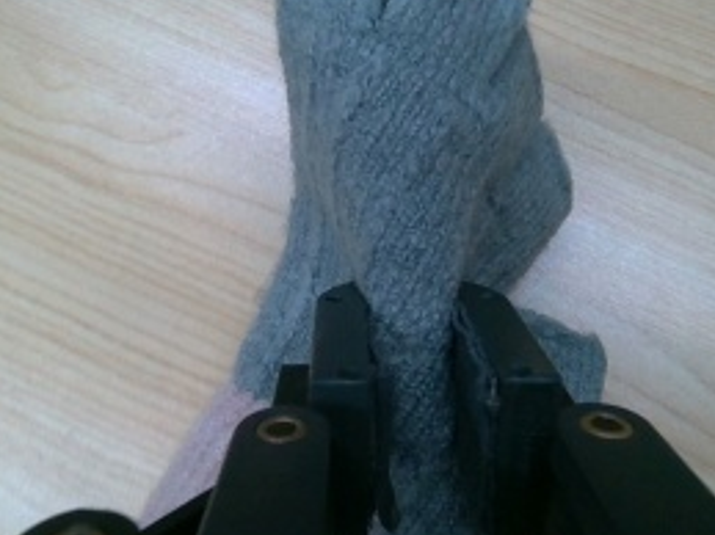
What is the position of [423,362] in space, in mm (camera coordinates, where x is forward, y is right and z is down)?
(91, 10, 14)

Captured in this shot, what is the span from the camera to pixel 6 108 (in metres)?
0.17

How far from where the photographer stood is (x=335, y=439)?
7.4cm

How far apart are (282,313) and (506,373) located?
0.07 meters

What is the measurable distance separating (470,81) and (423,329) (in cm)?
3.8

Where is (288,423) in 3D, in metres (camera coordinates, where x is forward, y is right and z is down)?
(0.070, -0.008, 0.019)

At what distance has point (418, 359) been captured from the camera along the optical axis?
90mm

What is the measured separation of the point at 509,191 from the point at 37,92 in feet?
0.44

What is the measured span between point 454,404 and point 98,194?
11.6 cm

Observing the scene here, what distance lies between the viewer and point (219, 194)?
158 millimetres

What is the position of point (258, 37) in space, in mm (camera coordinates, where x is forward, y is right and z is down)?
(169, -28, -64)

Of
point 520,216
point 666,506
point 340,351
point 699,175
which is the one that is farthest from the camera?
point 699,175

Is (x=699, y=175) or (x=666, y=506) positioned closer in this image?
(x=666, y=506)

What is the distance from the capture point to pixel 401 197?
0.09 meters

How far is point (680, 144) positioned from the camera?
0.498ft

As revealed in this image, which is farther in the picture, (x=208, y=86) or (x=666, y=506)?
(x=208, y=86)

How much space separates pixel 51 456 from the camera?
144 millimetres

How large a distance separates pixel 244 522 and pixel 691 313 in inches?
4.95

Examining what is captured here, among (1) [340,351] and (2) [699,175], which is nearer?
(1) [340,351]

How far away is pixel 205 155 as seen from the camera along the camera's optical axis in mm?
161

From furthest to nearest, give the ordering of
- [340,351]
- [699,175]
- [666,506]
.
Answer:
[699,175], [340,351], [666,506]

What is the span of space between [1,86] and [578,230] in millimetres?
162

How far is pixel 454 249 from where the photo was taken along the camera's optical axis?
9.3 cm
